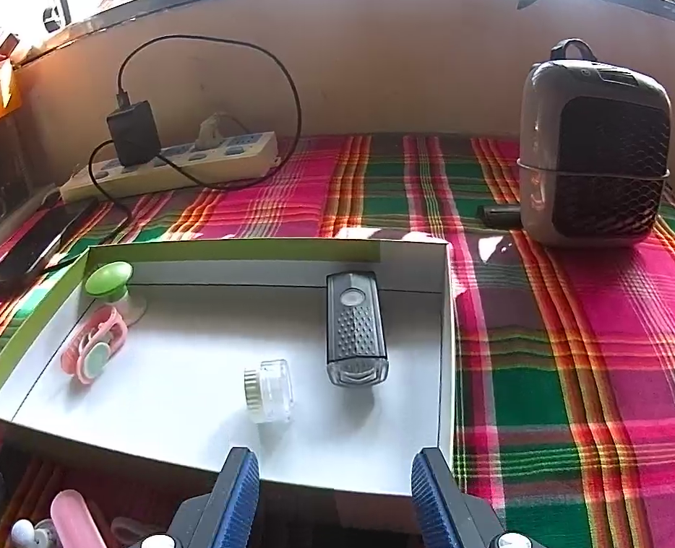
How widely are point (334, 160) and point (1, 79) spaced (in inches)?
17.81

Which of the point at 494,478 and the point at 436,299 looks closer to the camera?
the point at 494,478

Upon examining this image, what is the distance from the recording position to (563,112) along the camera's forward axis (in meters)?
0.233

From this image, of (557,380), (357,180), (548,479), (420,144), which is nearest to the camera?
(548,479)

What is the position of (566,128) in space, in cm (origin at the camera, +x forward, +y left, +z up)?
(23.7, -13.8, 9.5)

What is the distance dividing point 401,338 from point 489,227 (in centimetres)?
14.4

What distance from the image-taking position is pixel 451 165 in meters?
0.421

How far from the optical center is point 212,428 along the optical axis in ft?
0.628

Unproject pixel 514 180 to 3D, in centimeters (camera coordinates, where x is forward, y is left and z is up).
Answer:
(39.2, -16.6, 9.3)

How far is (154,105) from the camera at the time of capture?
1.680ft

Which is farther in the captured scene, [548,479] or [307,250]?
[307,250]

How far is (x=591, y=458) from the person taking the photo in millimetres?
158

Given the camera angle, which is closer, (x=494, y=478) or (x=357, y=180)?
(x=494, y=478)

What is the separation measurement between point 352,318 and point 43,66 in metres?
0.587

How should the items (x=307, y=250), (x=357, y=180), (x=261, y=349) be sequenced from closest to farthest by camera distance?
(x=261, y=349)
(x=307, y=250)
(x=357, y=180)

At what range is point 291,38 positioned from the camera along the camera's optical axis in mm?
458

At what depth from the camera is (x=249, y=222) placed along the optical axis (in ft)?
1.160

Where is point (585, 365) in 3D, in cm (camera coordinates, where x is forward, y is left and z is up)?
(20.3, -13.0, -4.3)

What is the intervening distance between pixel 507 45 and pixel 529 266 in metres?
0.301

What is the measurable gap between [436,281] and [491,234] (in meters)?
0.091

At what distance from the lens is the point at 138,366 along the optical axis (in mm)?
229

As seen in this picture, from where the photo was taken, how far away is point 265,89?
0.494 m

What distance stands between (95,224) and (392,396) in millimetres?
358
